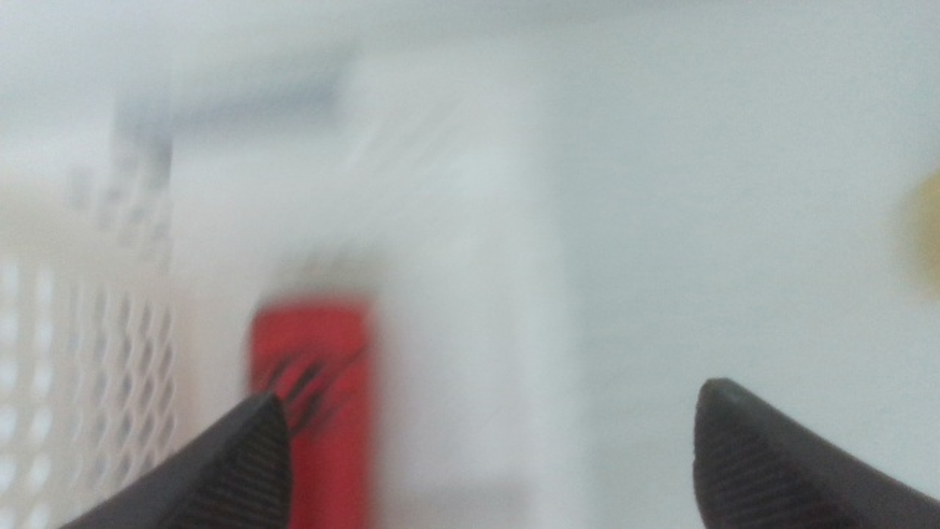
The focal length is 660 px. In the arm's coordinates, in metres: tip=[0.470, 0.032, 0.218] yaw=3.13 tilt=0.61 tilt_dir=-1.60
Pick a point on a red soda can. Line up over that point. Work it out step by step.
Red soda can: pixel (313, 397)
Spot straight below the gripper: (481, 435)
Gap right in the picture ≈ -0.069 m
Gap up in the picture ≈ 0.017 m
Picture right, in the arm's axes = (cos(yaw), sin(yaw)) = (cos(3.13), sin(3.13)) = (-1.000, 0.012)
Picture up, in the arm's axes = (-sin(yaw), cos(yaw)) = (-0.012, -1.000)
Move = gap right × picture right + gap up × picture up = -0.069 × (-1.000, 0.012) + 0.017 × (-0.012, -1.000) = (0.069, -0.018) m
New position = tip + move = (0.470, 0.032) + (0.069, -0.018) = (0.539, 0.014) m
Distance to move = √(0.069² + (-0.018)²) = 0.071 m
Already lined up (within 0.02 m)? 0.071 ≥ 0.02, so no
